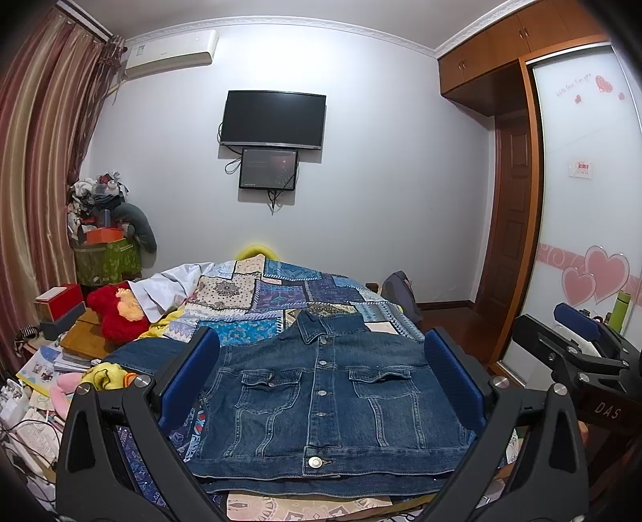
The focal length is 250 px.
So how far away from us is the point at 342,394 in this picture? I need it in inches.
16.6 in

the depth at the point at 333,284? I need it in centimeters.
104.3 cm

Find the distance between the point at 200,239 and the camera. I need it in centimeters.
175.7 cm

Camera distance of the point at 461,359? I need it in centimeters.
8.4 cm

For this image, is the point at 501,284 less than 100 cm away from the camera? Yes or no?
No

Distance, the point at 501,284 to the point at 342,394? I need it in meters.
2.211 m

